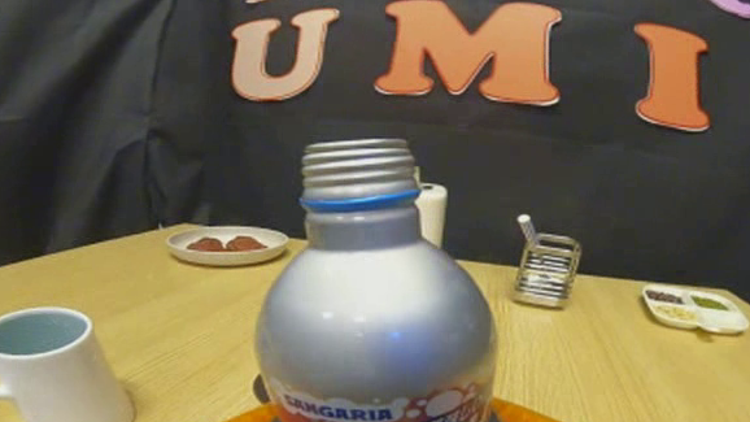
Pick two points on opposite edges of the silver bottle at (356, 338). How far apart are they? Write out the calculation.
True span ~ 6.1 cm
Edges: (255, 330), (495, 350)
Span in pixels = sqrt((495 - 255)**2 + (350 - 330)**2) = 241 px
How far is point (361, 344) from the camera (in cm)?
9.1
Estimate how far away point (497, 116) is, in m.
0.785
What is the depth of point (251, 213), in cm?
102.4
